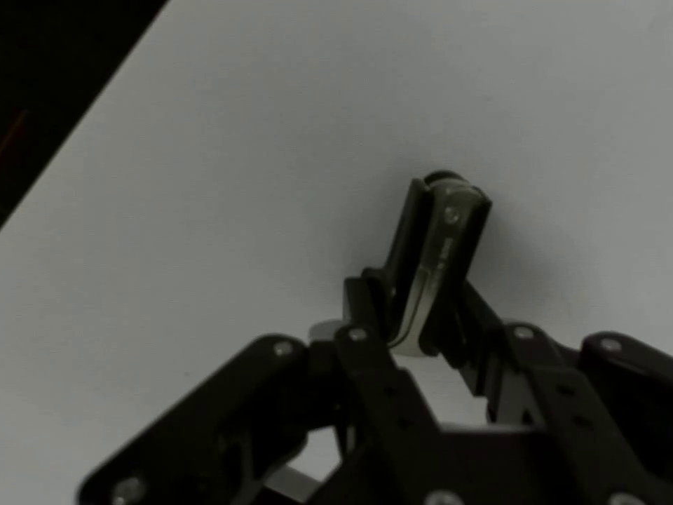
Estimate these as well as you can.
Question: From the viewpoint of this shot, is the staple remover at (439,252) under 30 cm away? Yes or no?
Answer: Yes

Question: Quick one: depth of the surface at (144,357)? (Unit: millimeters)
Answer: Around 184 mm

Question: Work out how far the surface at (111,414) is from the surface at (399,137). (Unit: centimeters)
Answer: Around 15.7 cm

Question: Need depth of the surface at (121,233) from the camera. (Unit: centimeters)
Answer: Around 15.2 cm

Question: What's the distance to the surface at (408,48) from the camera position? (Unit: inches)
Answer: Around 5.0 in

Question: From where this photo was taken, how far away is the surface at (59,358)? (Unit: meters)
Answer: Around 0.181 m

